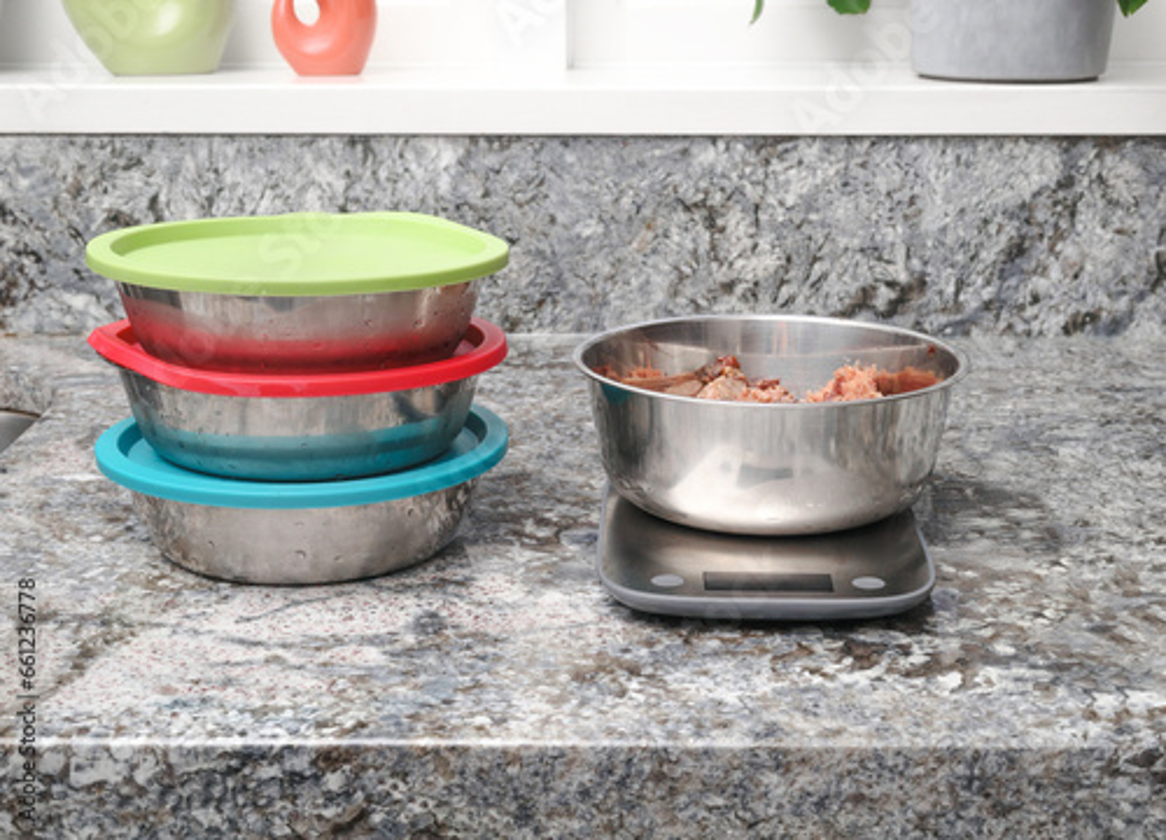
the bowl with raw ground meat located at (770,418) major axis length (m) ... 0.174
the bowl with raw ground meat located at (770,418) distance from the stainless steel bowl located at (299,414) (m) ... 0.227
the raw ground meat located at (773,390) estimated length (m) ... 0.185
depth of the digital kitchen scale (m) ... 1.001
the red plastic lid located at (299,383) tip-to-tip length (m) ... 0.196
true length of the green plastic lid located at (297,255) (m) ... 0.219
